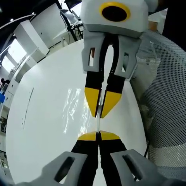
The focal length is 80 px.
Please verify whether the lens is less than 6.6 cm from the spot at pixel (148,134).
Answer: no
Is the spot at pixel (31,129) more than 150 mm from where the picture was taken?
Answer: yes
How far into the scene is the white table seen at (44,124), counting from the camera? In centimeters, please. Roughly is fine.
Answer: 28 cm
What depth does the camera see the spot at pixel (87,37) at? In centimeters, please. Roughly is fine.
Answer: 9 cm
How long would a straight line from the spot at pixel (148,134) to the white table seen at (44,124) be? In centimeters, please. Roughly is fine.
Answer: 37 cm
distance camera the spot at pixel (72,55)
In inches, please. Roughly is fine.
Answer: 19 in
